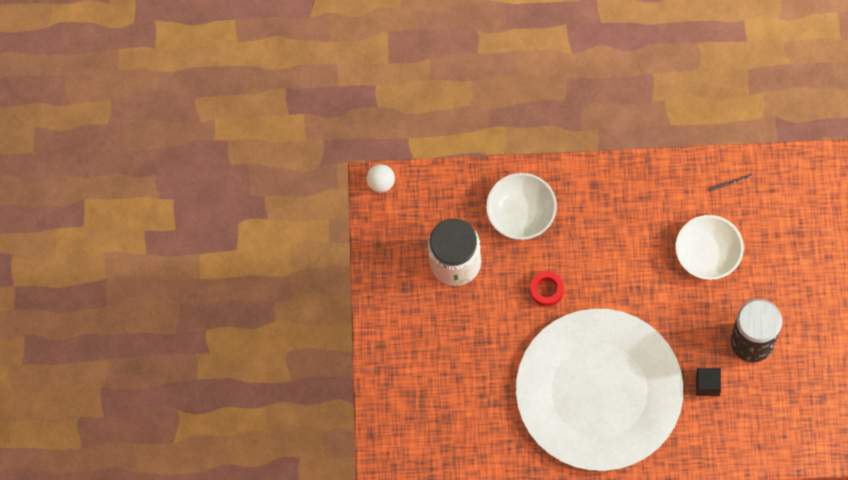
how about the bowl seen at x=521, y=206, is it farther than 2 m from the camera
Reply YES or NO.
YES
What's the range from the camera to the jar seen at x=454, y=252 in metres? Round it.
3.5
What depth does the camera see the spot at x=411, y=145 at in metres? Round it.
4.6
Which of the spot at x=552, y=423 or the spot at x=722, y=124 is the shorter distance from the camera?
spot at x=552, y=423
